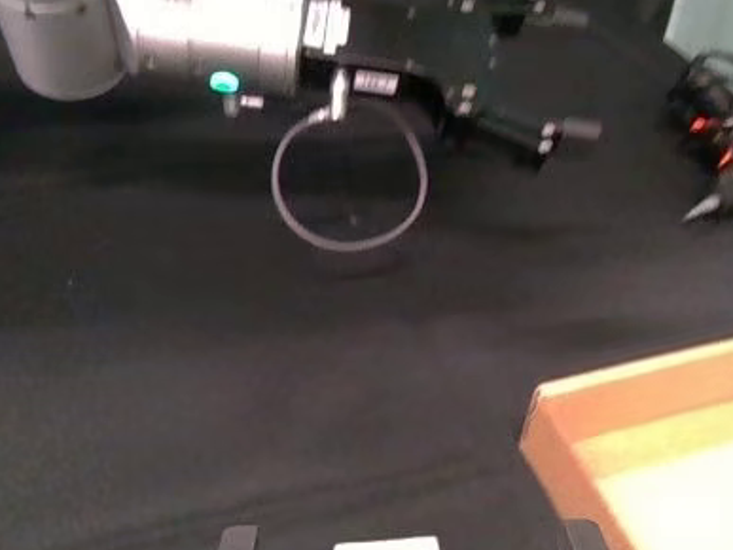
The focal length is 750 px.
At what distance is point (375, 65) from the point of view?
0.354 metres

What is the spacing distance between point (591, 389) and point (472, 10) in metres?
0.199

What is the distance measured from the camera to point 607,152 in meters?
0.527

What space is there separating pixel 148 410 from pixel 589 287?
24.5 cm

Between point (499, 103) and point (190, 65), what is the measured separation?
0.482ft

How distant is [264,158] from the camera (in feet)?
1.599

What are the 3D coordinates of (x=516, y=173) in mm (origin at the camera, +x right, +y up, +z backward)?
(99, 67, -498)

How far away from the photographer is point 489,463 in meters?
0.325

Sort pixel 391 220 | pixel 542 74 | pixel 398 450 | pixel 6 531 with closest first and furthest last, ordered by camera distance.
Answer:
1. pixel 6 531
2. pixel 398 450
3. pixel 391 220
4. pixel 542 74

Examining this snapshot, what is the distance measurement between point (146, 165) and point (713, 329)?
0.346m

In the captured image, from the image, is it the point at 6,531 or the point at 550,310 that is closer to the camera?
the point at 6,531

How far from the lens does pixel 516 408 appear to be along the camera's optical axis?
13.73 inches

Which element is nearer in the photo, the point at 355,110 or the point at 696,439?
the point at 696,439

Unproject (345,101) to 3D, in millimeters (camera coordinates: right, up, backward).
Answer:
(-10, 82, -353)

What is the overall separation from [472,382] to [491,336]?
1.34 inches

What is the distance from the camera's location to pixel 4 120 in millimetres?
496

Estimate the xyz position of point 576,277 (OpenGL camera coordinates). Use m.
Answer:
(0.119, -0.002, -0.423)

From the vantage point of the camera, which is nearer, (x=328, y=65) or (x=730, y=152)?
(x=328, y=65)

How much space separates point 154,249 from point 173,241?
1.2cm

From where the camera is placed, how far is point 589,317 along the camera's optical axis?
400 millimetres

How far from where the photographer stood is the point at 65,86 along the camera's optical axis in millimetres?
362

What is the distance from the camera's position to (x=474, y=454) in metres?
0.327

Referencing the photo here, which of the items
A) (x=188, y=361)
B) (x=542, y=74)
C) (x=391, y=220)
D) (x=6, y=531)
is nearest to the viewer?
(x=6, y=531)
